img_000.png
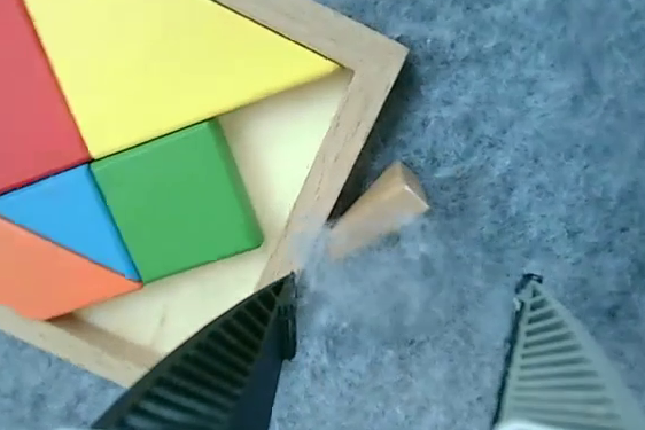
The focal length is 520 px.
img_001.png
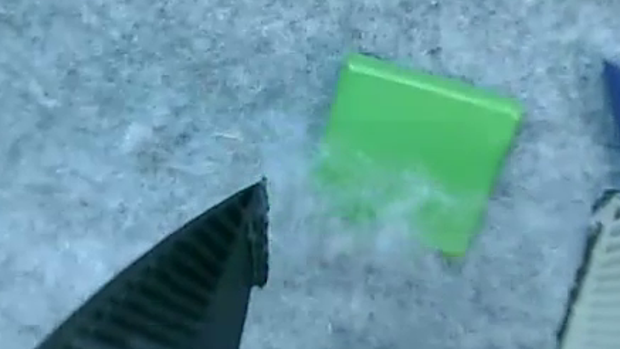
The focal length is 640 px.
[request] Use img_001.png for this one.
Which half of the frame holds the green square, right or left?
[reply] Right
